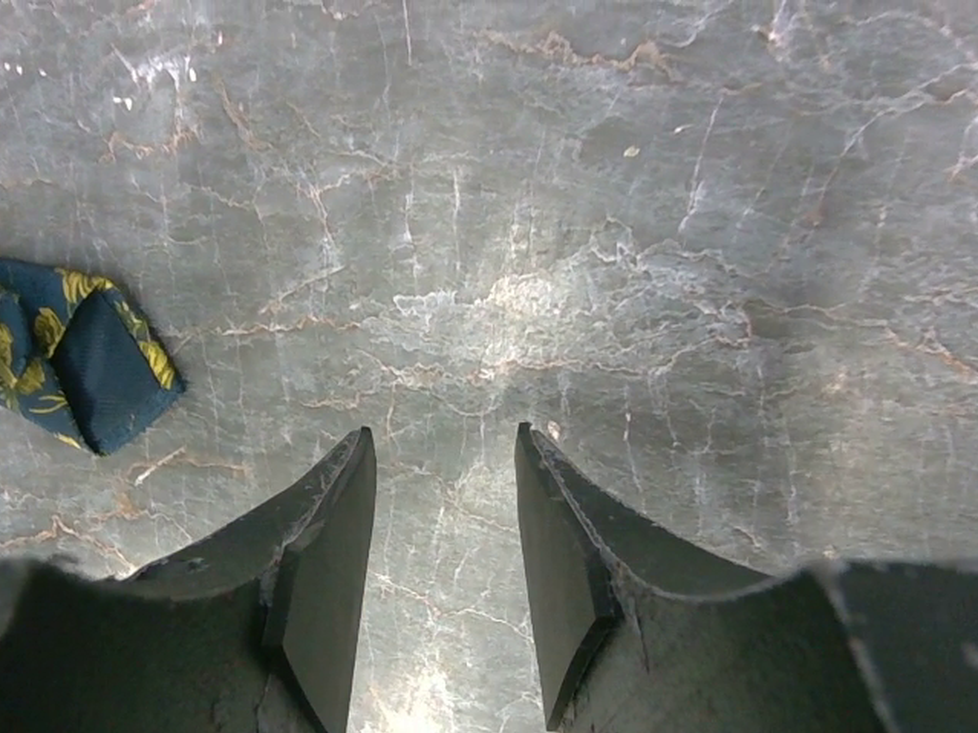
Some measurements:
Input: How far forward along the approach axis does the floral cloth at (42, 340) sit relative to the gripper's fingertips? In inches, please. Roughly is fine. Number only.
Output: 4
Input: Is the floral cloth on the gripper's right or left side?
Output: left
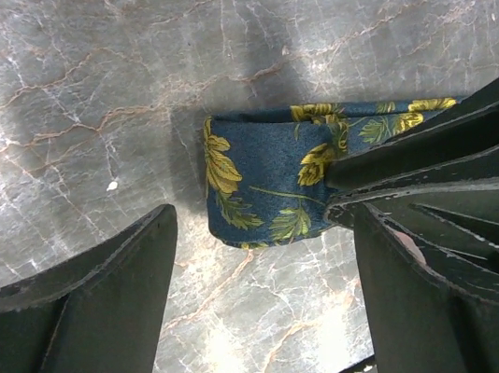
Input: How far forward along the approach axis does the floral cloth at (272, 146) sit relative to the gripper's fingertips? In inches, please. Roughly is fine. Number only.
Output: 1
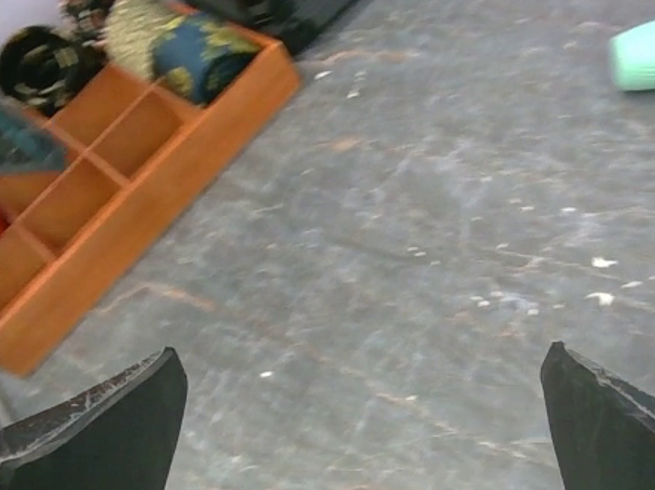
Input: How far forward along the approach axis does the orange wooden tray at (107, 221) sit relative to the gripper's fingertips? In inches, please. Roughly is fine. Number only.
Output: 11
